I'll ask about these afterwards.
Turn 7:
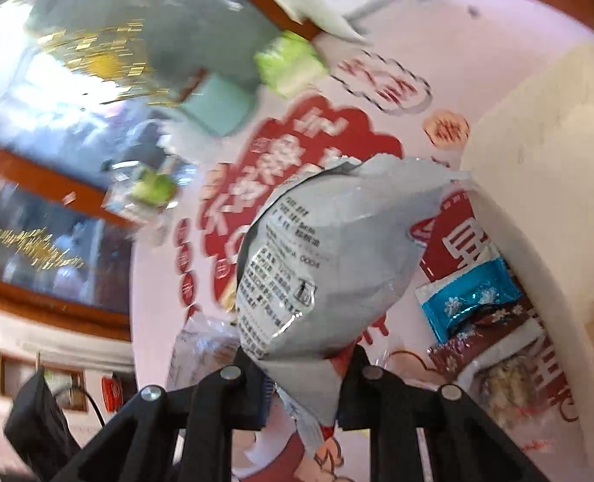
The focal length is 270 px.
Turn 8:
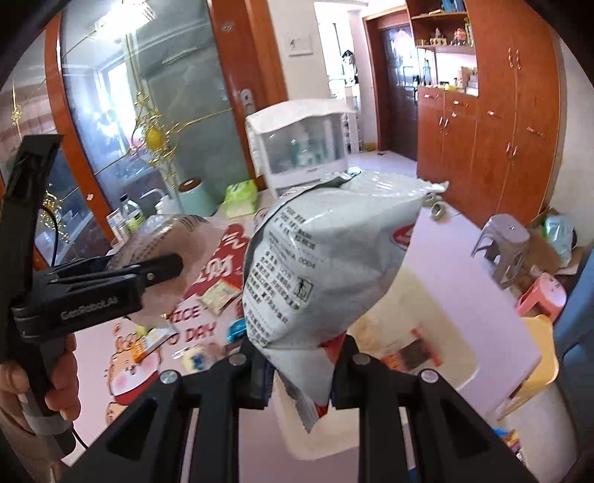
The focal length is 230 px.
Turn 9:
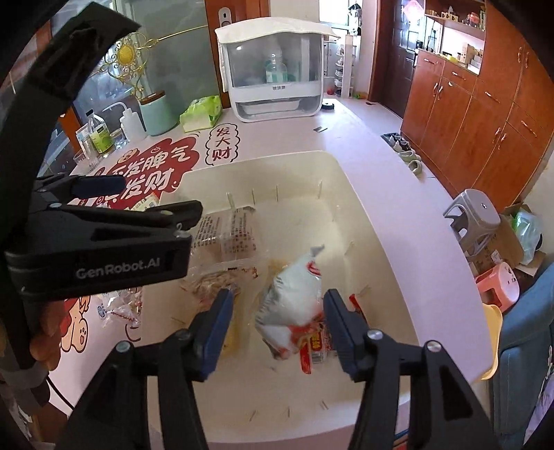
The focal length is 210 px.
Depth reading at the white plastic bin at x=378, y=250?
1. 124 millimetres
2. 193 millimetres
2
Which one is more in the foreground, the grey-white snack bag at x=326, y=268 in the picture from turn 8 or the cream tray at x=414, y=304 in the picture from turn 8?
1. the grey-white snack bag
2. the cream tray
1
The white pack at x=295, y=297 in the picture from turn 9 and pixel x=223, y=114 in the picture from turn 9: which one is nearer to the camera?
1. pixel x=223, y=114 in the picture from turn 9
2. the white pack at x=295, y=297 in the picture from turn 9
2
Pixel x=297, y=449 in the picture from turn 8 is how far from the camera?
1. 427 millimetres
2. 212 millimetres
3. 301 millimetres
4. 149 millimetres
2
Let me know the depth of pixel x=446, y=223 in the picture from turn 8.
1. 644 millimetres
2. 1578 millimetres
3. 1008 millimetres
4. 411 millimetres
2
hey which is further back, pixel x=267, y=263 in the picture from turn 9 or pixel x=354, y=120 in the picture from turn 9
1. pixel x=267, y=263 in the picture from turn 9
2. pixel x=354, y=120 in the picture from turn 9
2
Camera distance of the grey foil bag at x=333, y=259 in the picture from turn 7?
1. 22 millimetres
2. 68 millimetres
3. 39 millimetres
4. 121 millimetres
2
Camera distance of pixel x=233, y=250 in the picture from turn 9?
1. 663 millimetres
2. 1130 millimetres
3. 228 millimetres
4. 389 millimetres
3
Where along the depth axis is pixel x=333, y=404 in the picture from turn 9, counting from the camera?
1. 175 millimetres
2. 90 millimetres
1
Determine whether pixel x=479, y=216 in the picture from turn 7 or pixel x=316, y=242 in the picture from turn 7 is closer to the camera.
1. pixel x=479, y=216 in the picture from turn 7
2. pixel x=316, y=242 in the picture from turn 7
2
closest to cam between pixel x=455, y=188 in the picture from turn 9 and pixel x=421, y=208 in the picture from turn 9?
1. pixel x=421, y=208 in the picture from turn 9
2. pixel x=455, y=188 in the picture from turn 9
1
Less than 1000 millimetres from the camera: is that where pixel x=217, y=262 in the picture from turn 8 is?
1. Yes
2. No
1
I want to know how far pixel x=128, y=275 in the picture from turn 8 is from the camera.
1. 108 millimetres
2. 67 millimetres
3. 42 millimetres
1
